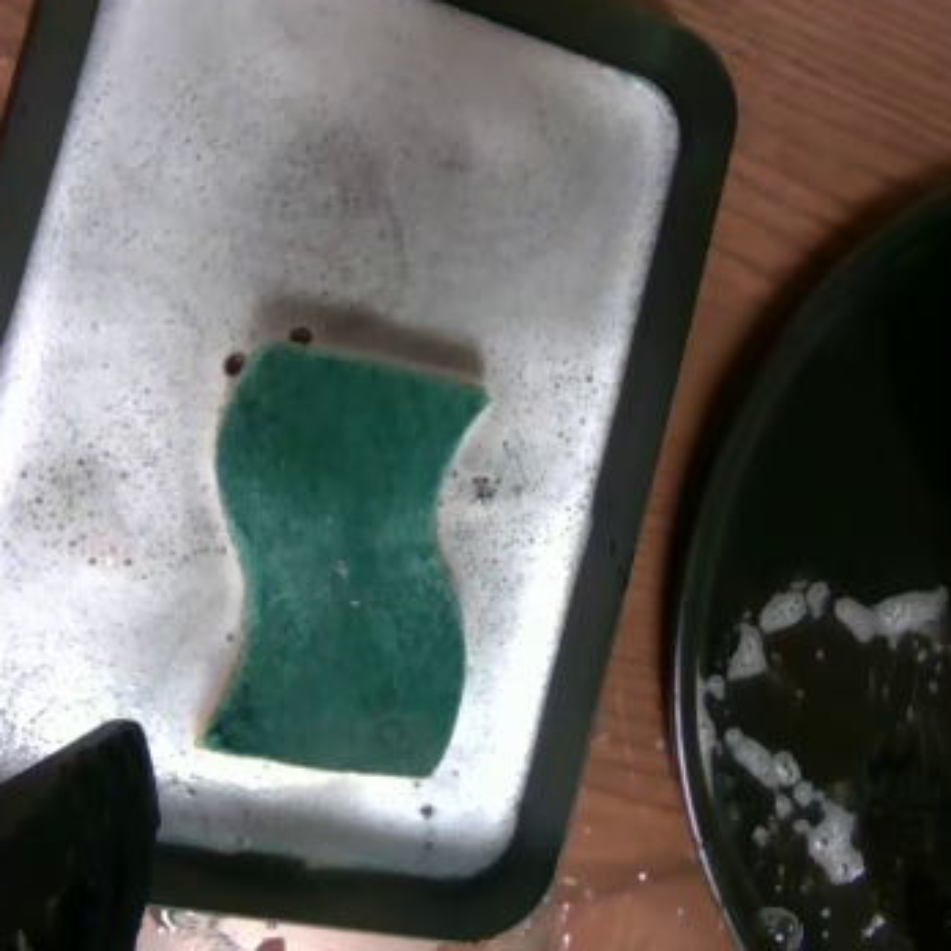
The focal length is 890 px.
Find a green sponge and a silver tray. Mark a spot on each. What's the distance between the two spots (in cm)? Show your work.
Green sponge: pixel (345, 556), depth: about 24.5 cm
Silver tray: pixel (66, 269), depth: about 24.1 cm
Offset across the image: about 10.9 cm
Depth offset = 24.5 - 24.1 = 0.4 cm
Total distance = sqrt(offset across the image^2 + depth offset^2) = sqrt(10.9^2 + 0.4^2) = 10.9 cm
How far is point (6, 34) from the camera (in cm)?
24.8
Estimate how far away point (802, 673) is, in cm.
31.0
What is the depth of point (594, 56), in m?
0.275
